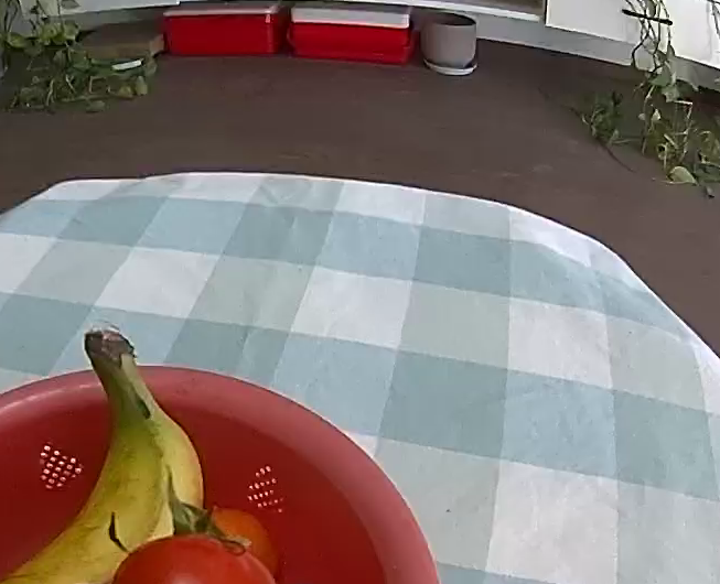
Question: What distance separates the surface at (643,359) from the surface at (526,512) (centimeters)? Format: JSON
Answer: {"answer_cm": 12.0}

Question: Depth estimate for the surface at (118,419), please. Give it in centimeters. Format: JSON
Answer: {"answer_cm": 19.0}

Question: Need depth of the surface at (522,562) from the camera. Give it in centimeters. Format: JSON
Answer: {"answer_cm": 23.3}

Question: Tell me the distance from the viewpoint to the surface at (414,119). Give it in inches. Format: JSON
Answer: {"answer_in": 64.7}

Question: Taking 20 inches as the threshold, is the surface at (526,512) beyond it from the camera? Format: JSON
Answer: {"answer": false}

